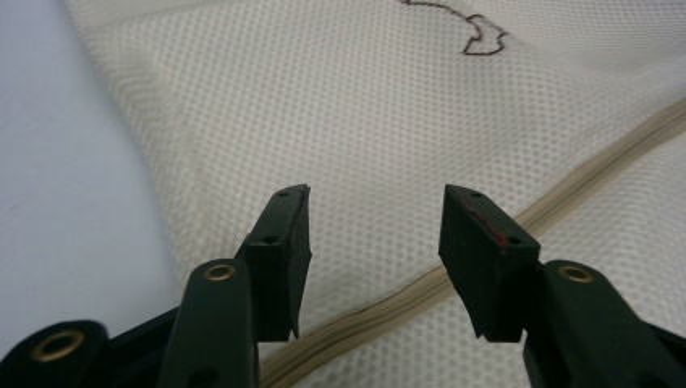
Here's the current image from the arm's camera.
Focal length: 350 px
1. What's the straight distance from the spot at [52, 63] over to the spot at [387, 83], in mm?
177
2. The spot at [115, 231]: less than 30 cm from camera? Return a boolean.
true
